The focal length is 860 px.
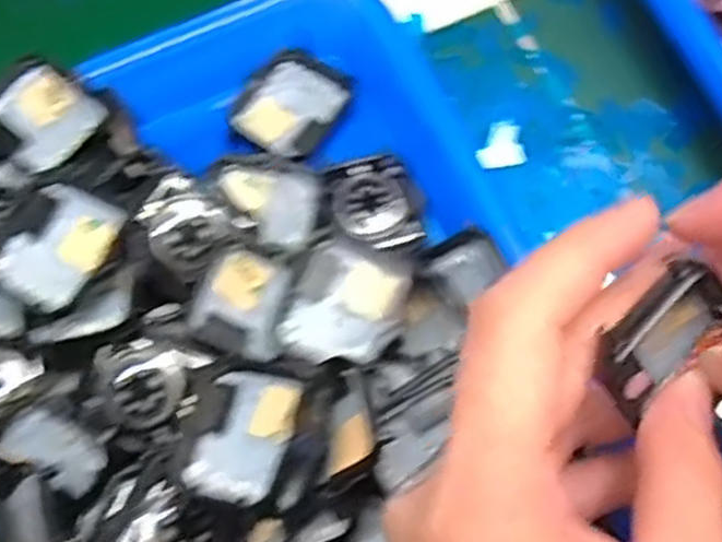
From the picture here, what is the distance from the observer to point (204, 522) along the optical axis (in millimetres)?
252

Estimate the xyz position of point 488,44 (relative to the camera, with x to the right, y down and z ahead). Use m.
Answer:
(0.052, -0.092, 0.349)

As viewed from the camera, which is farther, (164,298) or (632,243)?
(164,298)

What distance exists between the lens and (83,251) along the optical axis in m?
0.271

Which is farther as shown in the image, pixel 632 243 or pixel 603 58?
pixel 603 58

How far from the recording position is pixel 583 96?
0.343 metres

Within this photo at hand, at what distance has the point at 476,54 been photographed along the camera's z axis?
1.142 feet

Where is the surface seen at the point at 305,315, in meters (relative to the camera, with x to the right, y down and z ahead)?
(-0.018, 0.015, 0.284)

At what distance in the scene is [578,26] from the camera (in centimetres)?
35.9

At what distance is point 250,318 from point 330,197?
5.8 centimetres

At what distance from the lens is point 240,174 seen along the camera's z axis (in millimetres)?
319

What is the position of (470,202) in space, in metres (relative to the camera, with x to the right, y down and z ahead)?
(0.038, -0.024, 0.301)

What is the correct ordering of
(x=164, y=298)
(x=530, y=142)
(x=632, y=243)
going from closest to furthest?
(x=632, y=243) → (x=164, y=298) → (x=530, y=142)

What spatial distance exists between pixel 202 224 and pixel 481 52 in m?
0.139

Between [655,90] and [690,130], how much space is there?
22mm

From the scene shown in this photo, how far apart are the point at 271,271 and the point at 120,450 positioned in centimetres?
7.4

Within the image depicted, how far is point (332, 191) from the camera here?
313 mm

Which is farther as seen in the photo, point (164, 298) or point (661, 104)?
point (661, 104)

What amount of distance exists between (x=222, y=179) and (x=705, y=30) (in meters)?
0.186

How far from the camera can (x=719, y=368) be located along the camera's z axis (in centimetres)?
20.4

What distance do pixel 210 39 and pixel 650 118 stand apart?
174 mm

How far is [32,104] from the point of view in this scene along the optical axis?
30.7 centimetres

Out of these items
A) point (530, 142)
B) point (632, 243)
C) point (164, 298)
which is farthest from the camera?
point (530, 142)
